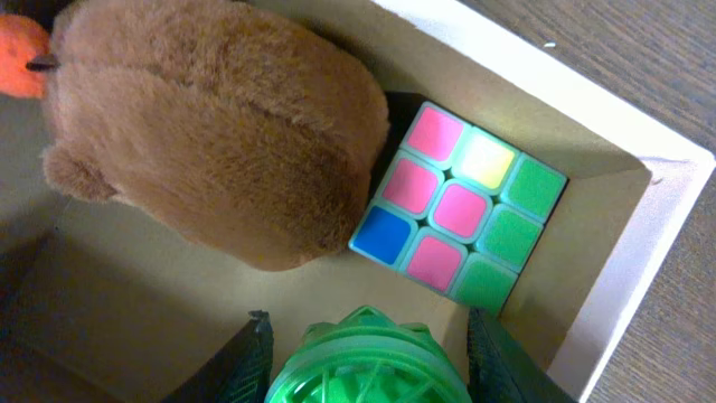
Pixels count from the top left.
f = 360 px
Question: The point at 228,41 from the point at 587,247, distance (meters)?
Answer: approximately 0.10 m

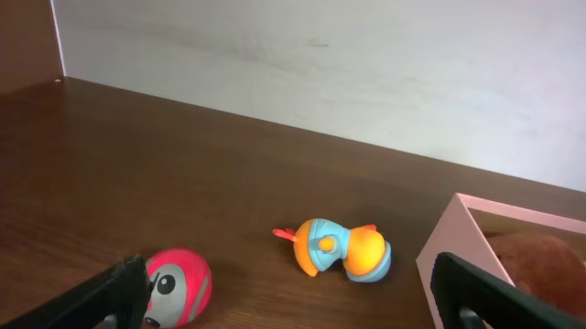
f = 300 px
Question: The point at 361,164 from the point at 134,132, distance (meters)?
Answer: approximately 0.39 m

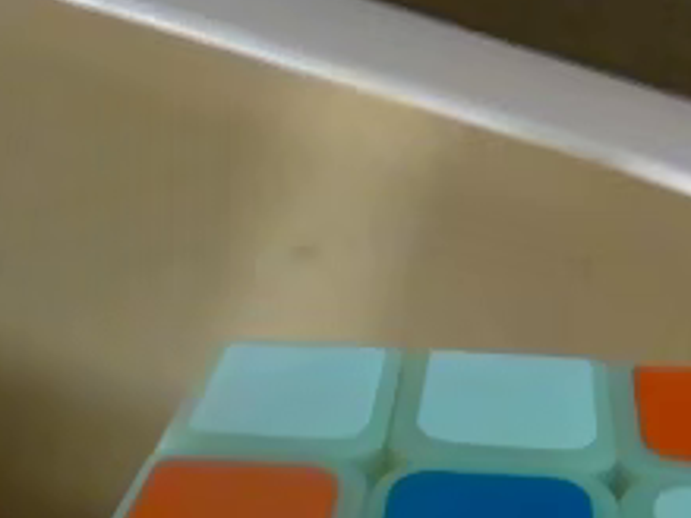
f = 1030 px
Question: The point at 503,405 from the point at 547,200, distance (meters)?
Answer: approximately 0.14 m

